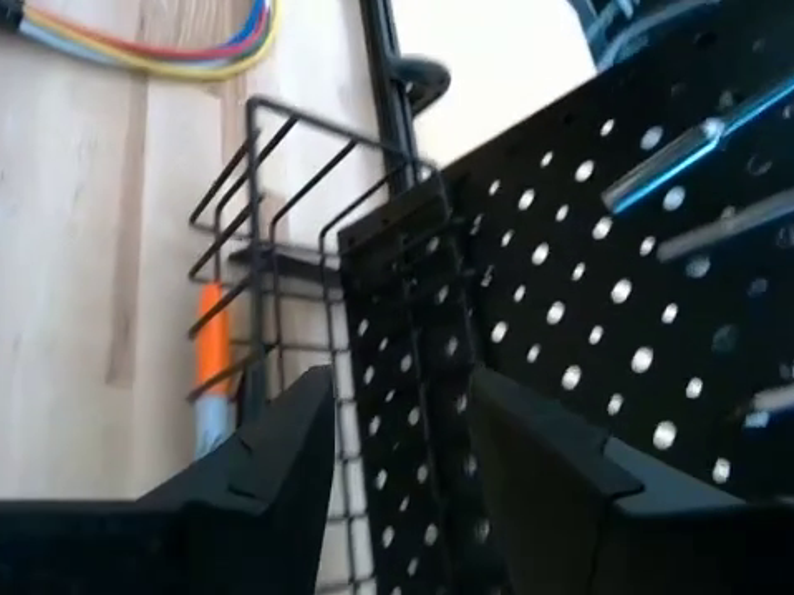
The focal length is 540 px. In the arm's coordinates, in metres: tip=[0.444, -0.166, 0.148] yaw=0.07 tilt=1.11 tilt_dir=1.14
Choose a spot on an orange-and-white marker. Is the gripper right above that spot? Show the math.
Orange-and-white marker: pixel (213, 338)
Going straight down, the gripper lands at: (111, 497)
Gap right in the image ≈ 0.016 m
Gap up in the image ≈ 0.061 m
Image right, in the arm's axes = (cos(yaw), sin(yaw)) = (cos(0.07), sin(0.07)) = (0.998, 0.070)
Image up, in the arm's axes = (-sin(yaw), cos(yaw)) = (-0.070, 0.998)
Move = gap right × image right + gap up × image up = 0.016 × (0.998, 0.070) + 0.061 × (-0.070, 0.998) = (0.012, 0.062) m
Target = tip + move = (0.444, -0.166) + (0.012, 0.062) = (0.456, -0.104) m
Distance to move = √(0.012² + 0.062²) = 0.063 m
Lined up (within 0.02 m)? 0.063 ≥ 0.02, so no
